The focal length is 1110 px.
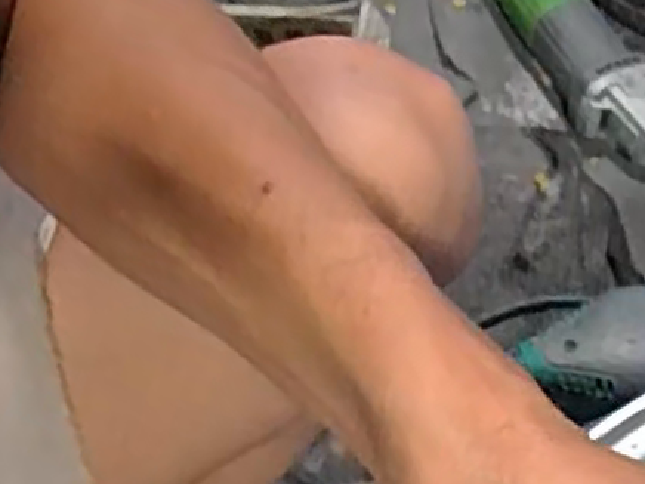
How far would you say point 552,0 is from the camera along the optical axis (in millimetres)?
879

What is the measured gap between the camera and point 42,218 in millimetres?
397

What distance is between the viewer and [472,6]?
0.978 meters

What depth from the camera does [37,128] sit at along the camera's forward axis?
33.8cm

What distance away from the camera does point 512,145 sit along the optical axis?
0.874m

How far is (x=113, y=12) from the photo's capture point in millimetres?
336

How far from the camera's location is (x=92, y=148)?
321 mm

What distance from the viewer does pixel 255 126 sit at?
11.72 inches

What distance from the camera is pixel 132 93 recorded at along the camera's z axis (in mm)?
315
